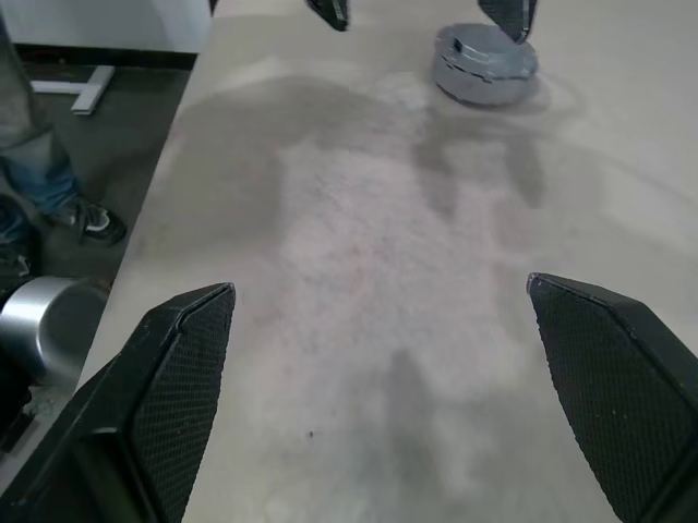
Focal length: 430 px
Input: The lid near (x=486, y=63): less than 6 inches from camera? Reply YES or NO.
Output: NO
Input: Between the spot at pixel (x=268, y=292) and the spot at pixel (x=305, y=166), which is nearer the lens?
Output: The spot at pixel (x=268, y=292) is closer to the camera.
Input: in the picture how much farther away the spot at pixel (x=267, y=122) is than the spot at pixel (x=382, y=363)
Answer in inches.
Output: 4 inches.
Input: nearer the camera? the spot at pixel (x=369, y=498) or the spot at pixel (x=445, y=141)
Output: The spot at pixel (x=369, y=498), I think.
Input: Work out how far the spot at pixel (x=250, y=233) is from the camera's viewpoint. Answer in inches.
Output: The spot at pixel (x=250, y=233) sits about 11 inches away.
